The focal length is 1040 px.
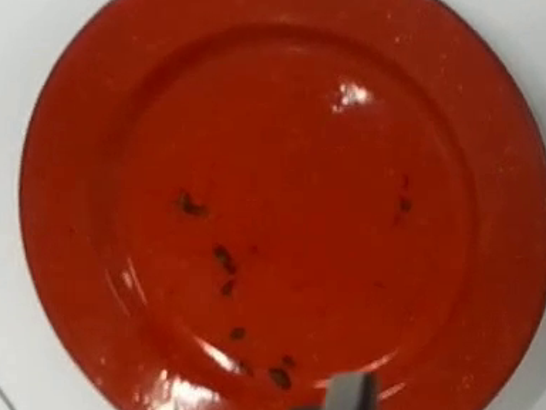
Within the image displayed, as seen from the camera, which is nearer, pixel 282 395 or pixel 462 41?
pixel 462 41

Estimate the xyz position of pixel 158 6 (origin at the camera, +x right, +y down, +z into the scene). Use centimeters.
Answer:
(-5.0, -9.0, 50.4)

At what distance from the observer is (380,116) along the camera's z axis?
0.502m

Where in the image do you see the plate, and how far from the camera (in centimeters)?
(306, 164), 52.0 centimeters

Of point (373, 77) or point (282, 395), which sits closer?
point (373, 77)

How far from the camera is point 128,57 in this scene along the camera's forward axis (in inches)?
20.35

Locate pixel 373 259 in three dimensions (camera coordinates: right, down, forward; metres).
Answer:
(0.050, 0.027, 0.521)

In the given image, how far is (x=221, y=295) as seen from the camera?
0.548 metres

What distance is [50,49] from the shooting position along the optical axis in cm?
56.0

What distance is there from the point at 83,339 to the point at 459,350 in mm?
193

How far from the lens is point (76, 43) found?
51.8cm

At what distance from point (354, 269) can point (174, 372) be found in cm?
11.1

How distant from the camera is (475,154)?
0.484 metres

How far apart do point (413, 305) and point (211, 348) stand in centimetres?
11.1

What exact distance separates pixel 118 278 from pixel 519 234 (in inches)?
8.12

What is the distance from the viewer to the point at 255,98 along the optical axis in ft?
1.703

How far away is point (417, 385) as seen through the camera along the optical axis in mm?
525
